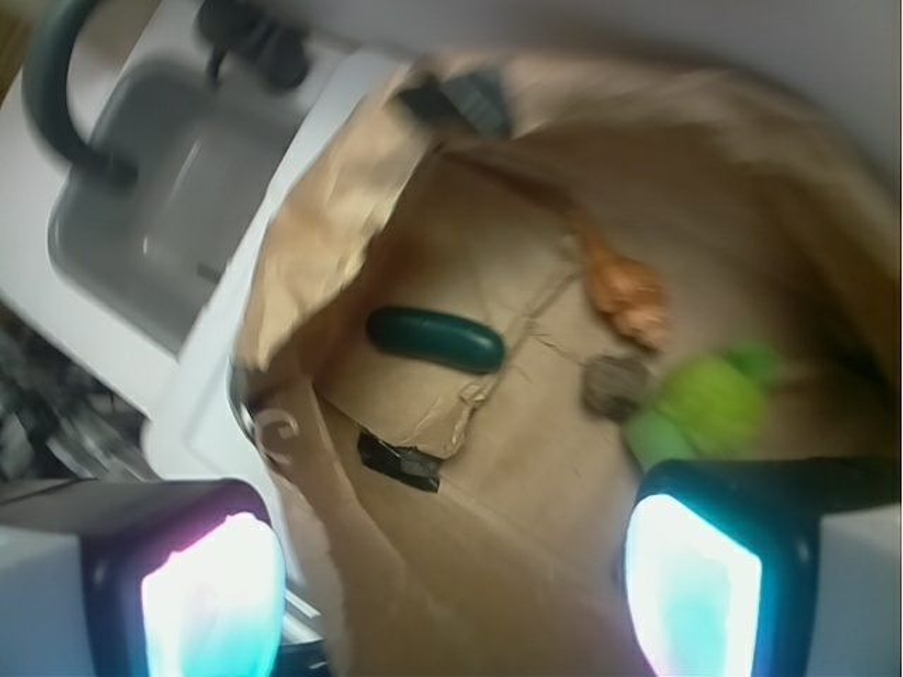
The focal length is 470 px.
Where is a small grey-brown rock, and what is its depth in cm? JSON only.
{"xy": [617, 385], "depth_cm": 21.2}
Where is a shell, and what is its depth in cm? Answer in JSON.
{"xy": [624, 291], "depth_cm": 21.6}
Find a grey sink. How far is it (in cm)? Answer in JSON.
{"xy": [157, 184], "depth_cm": 31.3}
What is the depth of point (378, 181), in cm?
14.6
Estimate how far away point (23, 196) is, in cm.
33.1
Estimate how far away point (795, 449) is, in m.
0.22
